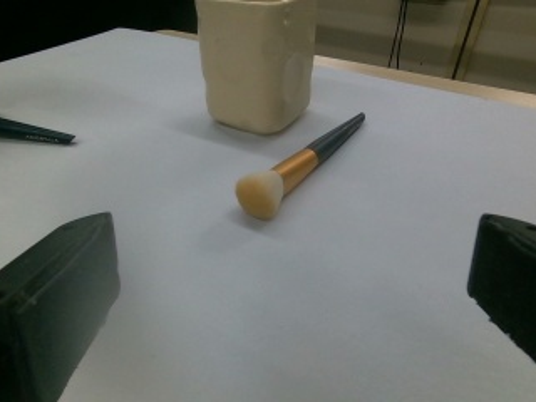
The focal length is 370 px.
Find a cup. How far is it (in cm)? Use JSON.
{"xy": [255, 32], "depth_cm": 26.6}
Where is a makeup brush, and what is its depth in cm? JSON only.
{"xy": [263, 188], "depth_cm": 22.4}
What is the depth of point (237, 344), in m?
0.170
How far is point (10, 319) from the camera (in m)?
0.053
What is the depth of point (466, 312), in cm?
18.0
